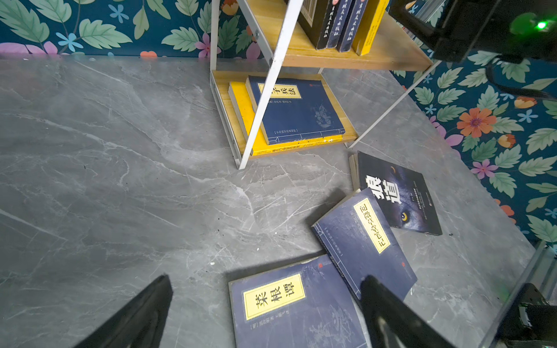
Question: Suppose the image is a map with north at the bottom. Is the thin navy book at (352, 231) north of the yellow book at (238, 94)?
Answer: yes

Question: Along the camera's left-right direction, which way would the yellow book at (238, 94) have to move to get closer to the thin navy book at (352, 231): left or right?
Answer: right

Question: Which side of the thin navy book at (352, 231) is the midpoint between the thin navy book at (352, 231) and the yellow book at (238, 94), right or left?
Answer: left

